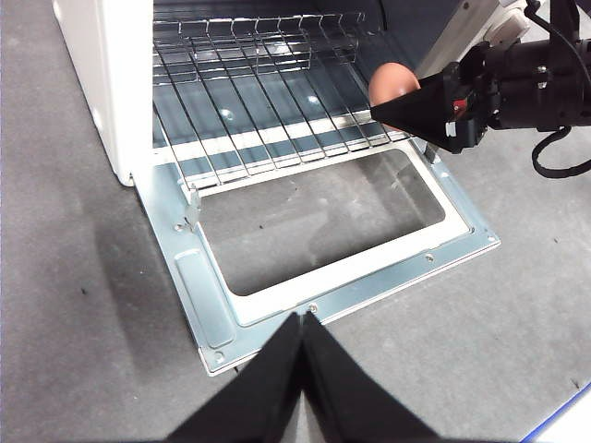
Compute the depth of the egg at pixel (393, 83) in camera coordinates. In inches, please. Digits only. 14.7
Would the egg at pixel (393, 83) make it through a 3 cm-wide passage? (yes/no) no
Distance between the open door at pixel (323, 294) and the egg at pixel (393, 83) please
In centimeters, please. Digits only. 19.6
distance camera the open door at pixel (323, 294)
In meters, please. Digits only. 0.346
